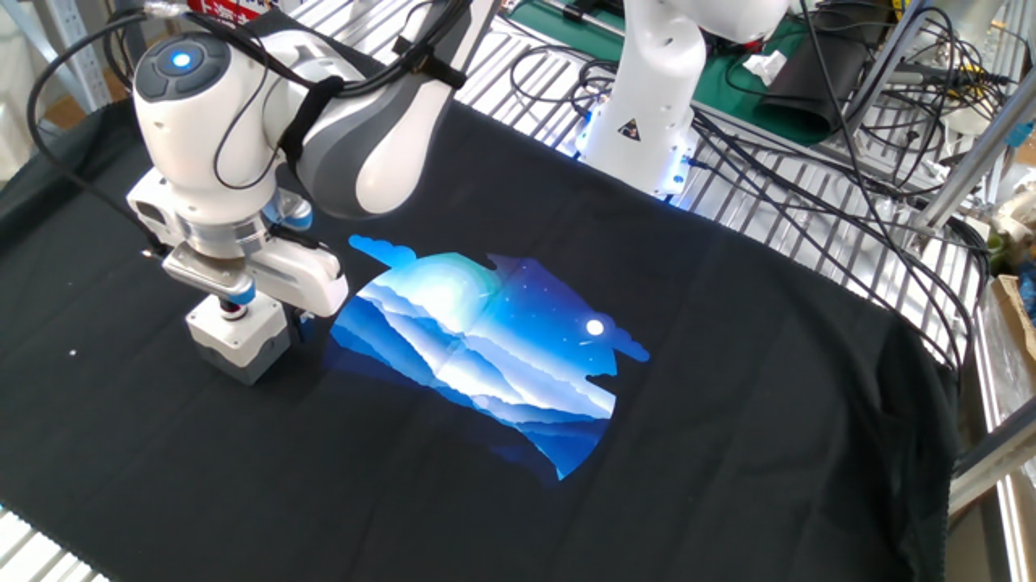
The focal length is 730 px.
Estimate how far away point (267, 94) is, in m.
0.574
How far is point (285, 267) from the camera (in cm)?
65.3
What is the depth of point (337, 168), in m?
0.543
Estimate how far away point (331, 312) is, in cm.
69.4
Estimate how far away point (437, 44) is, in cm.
53.7
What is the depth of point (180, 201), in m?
0.590
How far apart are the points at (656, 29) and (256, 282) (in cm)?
59.4
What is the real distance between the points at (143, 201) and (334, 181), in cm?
20.4
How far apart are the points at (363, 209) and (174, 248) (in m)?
0.257
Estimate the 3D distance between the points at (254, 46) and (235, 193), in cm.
11.5
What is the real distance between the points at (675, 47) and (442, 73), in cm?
49.8
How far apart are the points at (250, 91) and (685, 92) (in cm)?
62.8
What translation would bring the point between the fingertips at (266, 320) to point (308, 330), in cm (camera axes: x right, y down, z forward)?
4.9, 1.0, -1.1
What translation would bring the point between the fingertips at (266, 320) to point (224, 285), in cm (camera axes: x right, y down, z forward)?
-3.3, -3.9, -3.3
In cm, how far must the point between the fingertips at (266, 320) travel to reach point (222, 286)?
6.1
